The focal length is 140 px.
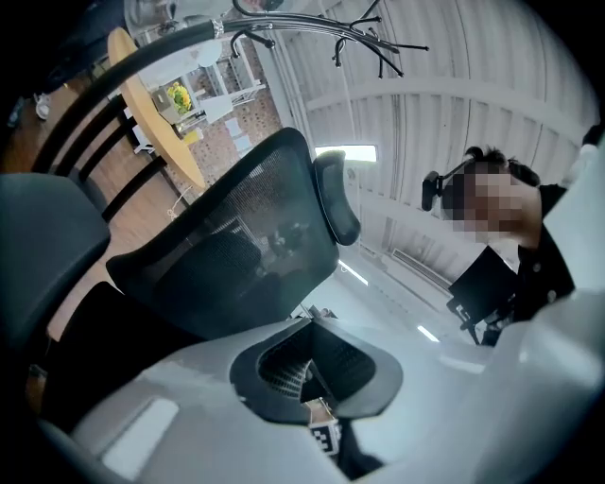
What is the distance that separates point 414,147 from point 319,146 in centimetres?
120.2

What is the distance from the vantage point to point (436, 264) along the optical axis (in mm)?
1626

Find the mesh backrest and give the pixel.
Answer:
[236, 237]

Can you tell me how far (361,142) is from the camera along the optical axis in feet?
5.246

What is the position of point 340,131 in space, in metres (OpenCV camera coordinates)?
(0.495, -1.553, 1.641)

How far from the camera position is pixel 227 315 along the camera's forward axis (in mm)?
304

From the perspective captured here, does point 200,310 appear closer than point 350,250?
Yes

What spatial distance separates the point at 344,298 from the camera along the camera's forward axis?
11.634 ft

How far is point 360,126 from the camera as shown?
4.752ft

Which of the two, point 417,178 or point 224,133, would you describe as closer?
point 417,178

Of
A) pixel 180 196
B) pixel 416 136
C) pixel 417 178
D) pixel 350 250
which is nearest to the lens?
pixel 416 136

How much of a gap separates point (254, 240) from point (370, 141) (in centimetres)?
201.1

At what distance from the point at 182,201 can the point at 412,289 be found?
3795mm

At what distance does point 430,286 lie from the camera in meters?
1.644

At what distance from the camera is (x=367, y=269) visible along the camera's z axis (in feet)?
9.699

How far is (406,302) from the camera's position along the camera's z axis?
237.7 cm

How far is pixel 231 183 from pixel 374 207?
2.190 metres

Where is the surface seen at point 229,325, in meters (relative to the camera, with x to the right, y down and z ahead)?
(-0.194, 0.210, 0.313)
